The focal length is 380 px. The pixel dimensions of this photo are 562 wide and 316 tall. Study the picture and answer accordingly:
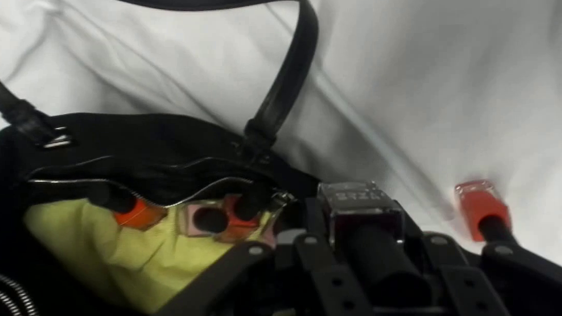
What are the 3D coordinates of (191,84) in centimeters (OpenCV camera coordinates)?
(-7.2, -5.9, 30.5)

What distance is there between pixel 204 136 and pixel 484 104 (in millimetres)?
199

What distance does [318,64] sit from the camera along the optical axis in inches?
11.27

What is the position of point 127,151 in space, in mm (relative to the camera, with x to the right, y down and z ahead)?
(-97, -4, 241)

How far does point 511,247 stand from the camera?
119 millimetres

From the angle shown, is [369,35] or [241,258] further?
[369,35]

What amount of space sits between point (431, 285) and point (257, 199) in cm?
16.3

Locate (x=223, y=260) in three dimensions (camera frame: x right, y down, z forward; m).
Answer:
(-0.017, 0.031, 0.114)

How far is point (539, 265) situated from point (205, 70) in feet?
0.835

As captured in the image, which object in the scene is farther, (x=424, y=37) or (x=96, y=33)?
(x=96, y=33)

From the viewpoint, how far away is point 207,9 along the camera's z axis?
0.282 meters

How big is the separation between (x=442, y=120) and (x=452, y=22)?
0.226ft

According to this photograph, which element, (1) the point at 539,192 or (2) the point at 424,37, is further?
(1) the point at 539,192

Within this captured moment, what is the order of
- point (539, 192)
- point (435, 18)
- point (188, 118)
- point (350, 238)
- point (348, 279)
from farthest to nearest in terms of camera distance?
point (539, 192) → point (435, 18) → point (188, 118) → point (350, 238) → point (348, 279)

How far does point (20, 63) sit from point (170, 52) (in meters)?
0.135

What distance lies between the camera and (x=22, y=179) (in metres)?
0.245

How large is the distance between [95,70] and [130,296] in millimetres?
192

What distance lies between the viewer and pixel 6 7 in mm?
310

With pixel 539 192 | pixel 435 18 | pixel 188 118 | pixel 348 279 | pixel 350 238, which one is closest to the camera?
pixel 348 279

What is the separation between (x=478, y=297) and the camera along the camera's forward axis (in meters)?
0.090

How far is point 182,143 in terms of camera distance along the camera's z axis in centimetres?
23.6

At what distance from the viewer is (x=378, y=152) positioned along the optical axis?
0.988ft

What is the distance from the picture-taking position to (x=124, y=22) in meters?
0.297
